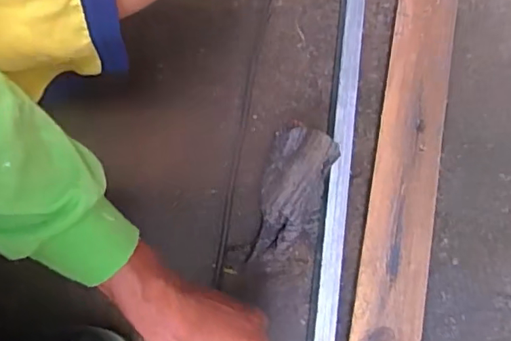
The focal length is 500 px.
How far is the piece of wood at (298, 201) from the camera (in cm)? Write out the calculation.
Edge pixels: (313, 128), (265, 262)
True size ~ 13.0 cm
Size in the image = sqrt((313 - 265)**2 + (262 - 128)**2) = 142 px
Depth = focal length * true size / size in the image = 500 * 13.0 / 142 = 45.8 cm
